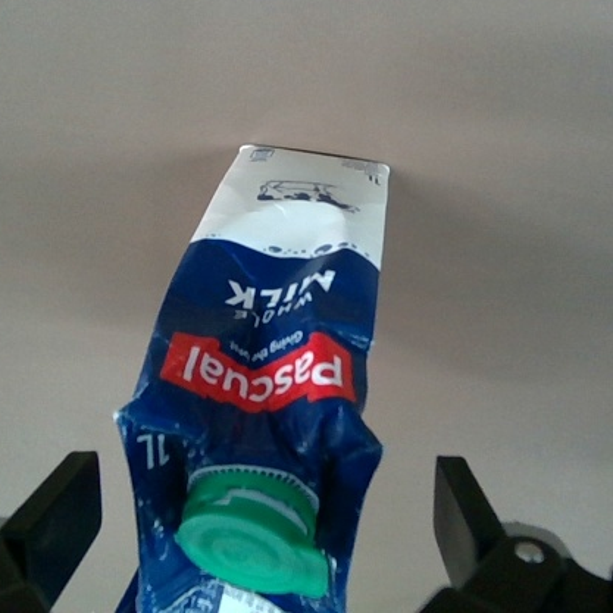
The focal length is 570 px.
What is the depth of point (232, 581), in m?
0.13
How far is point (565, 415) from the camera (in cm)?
34.2
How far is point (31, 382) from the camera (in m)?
0.37
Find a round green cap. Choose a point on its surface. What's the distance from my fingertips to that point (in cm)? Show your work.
Where the fingertips would meet: pixel (273, 469), depth ≈ 16.4 cm
Round green cap: pixel (246, 531), depth ≈ 11.6 cm
Forward = object depth − fingertip depth = 11.6 − 16.4 = -4.8 cm
Right of the fingertips ≈ -0.2 cm
Down from the fingertips ≈ -0.4 cm
Total distance = √(forward² + right² + down²) = √((-4.8)² + (-0.2)² + (-0.4)²) = 4.8 cm
